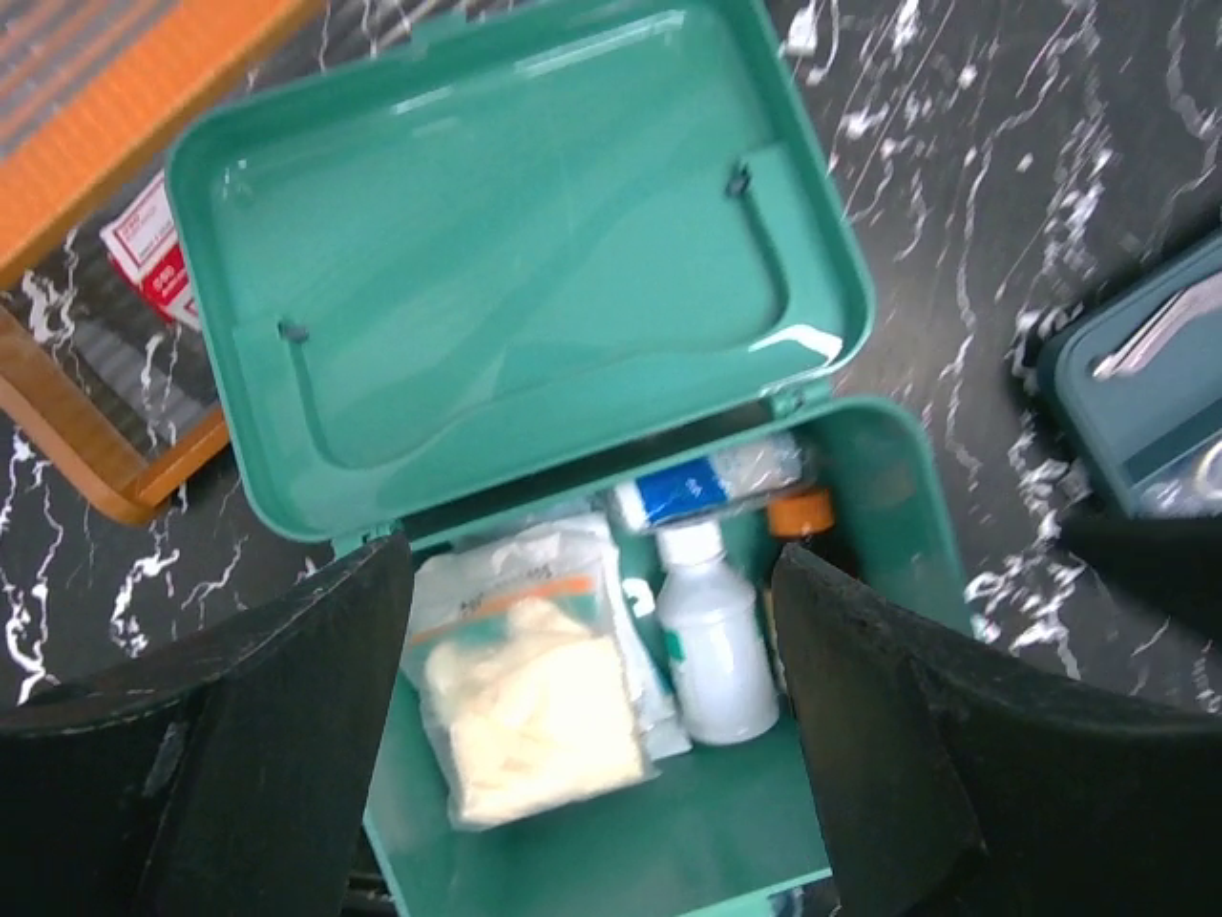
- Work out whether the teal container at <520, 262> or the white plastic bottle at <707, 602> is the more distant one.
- The white plastic bottle
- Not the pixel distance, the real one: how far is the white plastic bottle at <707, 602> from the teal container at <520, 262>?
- 16.5 cm
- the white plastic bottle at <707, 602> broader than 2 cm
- Yes
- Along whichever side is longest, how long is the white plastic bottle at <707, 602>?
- 9.9 cm
